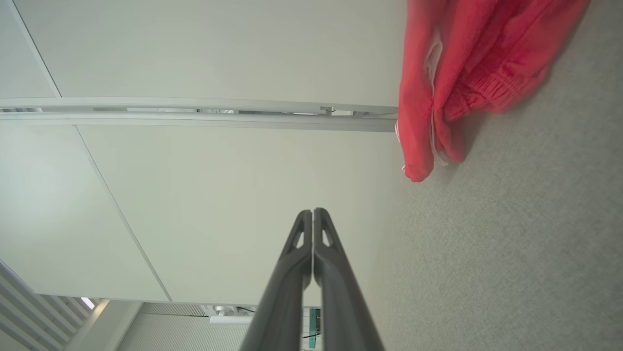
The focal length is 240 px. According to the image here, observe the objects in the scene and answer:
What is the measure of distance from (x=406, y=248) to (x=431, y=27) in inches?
12.24

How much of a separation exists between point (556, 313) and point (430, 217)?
0.529ft

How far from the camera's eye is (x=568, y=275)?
0.125 meters

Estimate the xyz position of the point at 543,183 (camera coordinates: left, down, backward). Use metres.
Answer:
(-0.144, 0.006, -0.142)

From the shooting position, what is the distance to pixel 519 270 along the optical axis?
15.8cm

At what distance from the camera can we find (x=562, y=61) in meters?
0.131

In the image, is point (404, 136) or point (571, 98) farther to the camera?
point (404, 136)

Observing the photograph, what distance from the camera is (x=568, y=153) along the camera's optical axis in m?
0.127

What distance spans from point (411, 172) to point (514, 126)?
0.088m

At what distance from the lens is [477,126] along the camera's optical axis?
206 millimetres

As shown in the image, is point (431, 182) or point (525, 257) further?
point (431, 182)

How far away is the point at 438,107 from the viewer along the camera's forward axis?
0.186 m

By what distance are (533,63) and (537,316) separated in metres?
0.157

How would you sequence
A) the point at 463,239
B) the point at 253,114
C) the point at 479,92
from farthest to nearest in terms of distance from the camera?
the point at 253,114 → the point at 463,239 → the point at 479,92

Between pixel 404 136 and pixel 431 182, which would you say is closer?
pixel 404 136

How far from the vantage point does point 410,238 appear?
0.361m

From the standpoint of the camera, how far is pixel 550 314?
0.440ft

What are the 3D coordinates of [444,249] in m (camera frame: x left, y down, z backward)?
(-0.143, 0.082, -0.254)

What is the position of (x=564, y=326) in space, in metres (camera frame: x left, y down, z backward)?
(-0.144, 0.086, -0.125)

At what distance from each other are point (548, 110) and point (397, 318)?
15.29 inches

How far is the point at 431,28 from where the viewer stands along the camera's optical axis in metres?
0.162

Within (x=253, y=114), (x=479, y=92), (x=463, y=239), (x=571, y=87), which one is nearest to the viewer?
(x=571, y=87)

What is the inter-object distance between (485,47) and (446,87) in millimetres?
33
